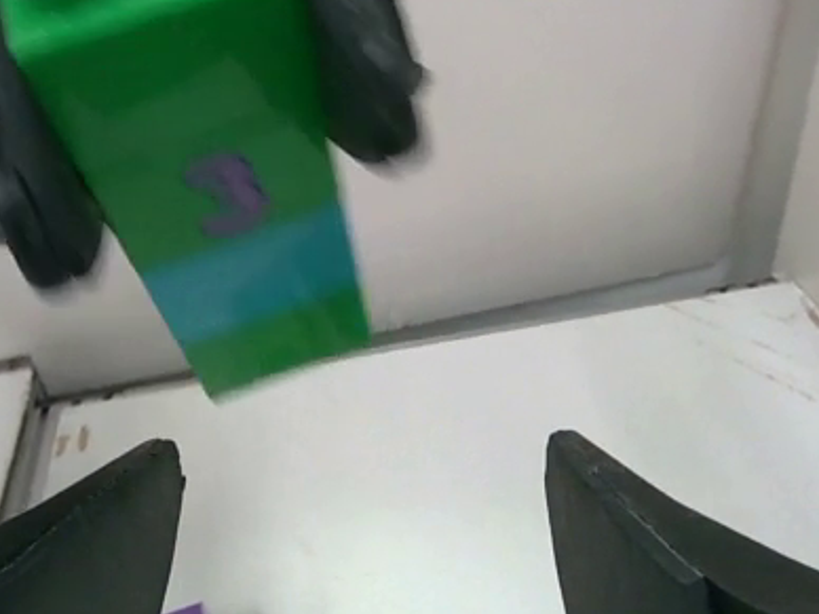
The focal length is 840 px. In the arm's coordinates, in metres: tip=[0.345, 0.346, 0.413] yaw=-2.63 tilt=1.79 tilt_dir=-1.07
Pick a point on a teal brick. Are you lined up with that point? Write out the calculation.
Teal brick: pixel (267, 309)
Where the gripper would land if it went straight down: (363, 453)
Offset right in the picture ~ -0.012 m
Offset up in the picture ~ -0.003 m
Picture right, in the arm's axes = (cos(yaw), sin(yaw)) = (cos(-2.63), sin(-2.63)) = (-0.872, -0.490)
Picture up, in the arm's axes = (-sin(yaw), cos(yaw)) = (0.490, -0.872)
Move = offset right * picture right + offset up * picture up = -0.012 * (-0.872, -0.490) + (-0.003) * (0.490, -0.872) = (0.009, 0.008) m
Target = tip + move = (0.345, 0.346) + (0.009, 0.008) = (0.354, 0.354) m
Distance to move = sqrt(0.009**2 + 0.008**2) = 0.012 m
Lined up (within 0.02 m)? 0.012 < 0.02, so yes
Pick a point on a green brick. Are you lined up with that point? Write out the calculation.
Green brick: pixel (146, 34)
Where the gripper would land if it went straight down: (363, 453)
Offset right in the picture ~ -0.016 m
Offset up in the picture ~ -0.015 m (as if seen from straight overhead; perspective puts the point's pixel above the landing spot)
Picture right, in the arm's axes = (cos(yaw), sin(yaw)) = (cos(-2.63), sin(-2.63)) = (-0.872, -0.490)
Picture up, in the arm's axes = (-sin(yaw), cos(yaw)) = (0.490, -0.872)
Move = offset right * picture right + offset up * picture up = -0.016 * (-0.872, -0.490) + (-0.015) * (0.490, -0.872) = (0.007, 0.021) m
Target = tip + move = (0.345, 0.346) + (0.007, 0.021) = (0.352, 0.367) m
Distance to move = sqrt(0.007**2 + 0.021**2) = 0.022 m
Lined up (within 0.02 m)? 0.022 >= 0.02, so no
